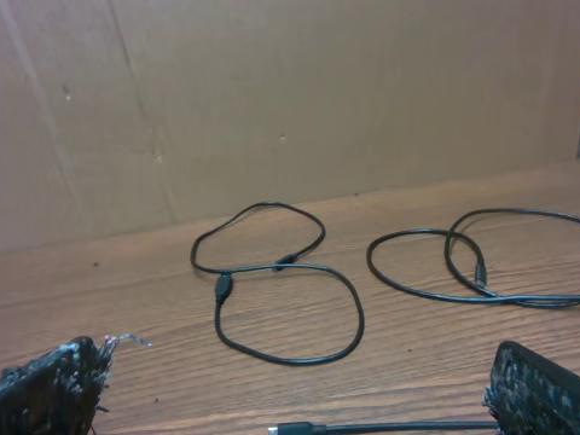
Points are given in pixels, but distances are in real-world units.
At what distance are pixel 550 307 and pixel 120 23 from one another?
608 millimetres

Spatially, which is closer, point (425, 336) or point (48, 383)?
point (48, 383)

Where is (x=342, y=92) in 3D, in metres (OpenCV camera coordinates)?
(0.078, -0.185, 0.574)

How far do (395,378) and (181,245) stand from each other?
14.75 inches

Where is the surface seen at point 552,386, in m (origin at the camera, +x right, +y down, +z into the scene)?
(0.049, 0.031, 0.071)

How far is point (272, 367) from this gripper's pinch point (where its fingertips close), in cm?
26.1

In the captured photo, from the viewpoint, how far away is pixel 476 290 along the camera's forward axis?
0.377m

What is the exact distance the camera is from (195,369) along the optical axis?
0.351 m

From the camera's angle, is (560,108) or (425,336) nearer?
(425,336)

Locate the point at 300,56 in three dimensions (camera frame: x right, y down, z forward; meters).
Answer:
(0.015, -0.229, 0.553)

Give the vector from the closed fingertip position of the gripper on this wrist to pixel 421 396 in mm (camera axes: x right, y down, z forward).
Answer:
(94, 98, 191)

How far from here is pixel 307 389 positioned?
1.020 ft

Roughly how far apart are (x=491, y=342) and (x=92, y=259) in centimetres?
53.3

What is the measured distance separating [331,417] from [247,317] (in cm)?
14.8

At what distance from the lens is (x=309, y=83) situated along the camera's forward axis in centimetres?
56.9

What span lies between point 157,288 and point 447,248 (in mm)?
349

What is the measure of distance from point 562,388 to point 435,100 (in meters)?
0.578

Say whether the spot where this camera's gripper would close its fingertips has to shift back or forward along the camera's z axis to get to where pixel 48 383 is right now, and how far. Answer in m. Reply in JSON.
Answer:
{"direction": "back", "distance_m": 0.021}

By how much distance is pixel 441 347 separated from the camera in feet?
1.064

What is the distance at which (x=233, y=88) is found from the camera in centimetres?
57.1

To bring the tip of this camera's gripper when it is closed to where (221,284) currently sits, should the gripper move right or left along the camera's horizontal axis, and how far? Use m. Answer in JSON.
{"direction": "left", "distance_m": 0.080}

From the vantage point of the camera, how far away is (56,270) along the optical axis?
1.884 feet

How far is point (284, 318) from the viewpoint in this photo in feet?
1.290

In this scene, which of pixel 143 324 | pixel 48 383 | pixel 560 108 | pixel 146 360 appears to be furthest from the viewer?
pixel 560 108

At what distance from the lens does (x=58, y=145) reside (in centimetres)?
59.9

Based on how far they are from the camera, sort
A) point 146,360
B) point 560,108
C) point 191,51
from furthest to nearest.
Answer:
point 560,108 > point 191,51 > point 146,360

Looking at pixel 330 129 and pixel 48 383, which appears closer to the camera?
pixel 48 383
